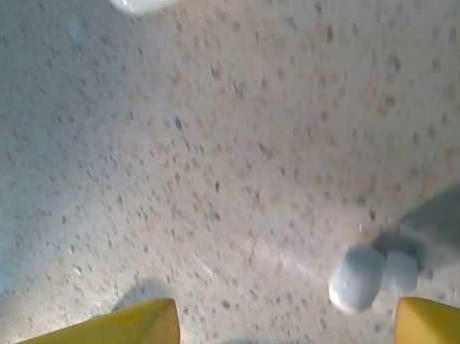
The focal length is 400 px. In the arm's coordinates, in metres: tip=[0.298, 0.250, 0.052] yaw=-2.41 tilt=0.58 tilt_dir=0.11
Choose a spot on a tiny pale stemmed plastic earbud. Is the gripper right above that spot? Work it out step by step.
Tiny pale stemmed plastic earbud: at (364, 277)
Spot straight below the gripper: (336, 270)
Gap right in the image ≈ 0.009 m
Gap up in the image ≈ 0.000 m
Image right, in the arm's axes = (cos(yaw), sin(yaw)) = (cos(-2.41), sin(-2.41)) = (-0.744, -0.668)
Image up, in the arm's axes = (-sin(yaw), cos(yaw)) = (0.668, -0.744)
Move = gap right * image right + gap up * image up = 0.009 * (-0.744, -0.668) + 0.000 * (0.668, -0.744) = (-0.007, -0.006) m
Target = tip + move = (0.298, 0.250) + (-0.007, -0.006) = (0.291, 0.244) m
Distance to move = sqrt((-0.007)^2 + (-0.006)^2) = 0.009 m
Lined up (within 0.02 m)? 0.009 < 0.02, so yes
